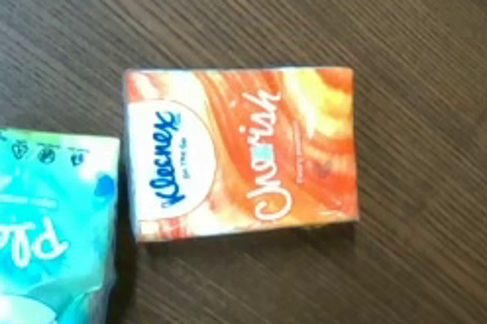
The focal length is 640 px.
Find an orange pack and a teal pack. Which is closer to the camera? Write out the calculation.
Orange pack: pixel (240, 132), depth ≈ 19.6 cm
Teal pack: pixel (22, 183), depth ≈ 17.4 cm
Comparison: 17.4 < 19.6
Answer: teal pack
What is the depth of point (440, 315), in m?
0.249
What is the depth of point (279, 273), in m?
0.231
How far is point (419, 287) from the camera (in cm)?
24.6
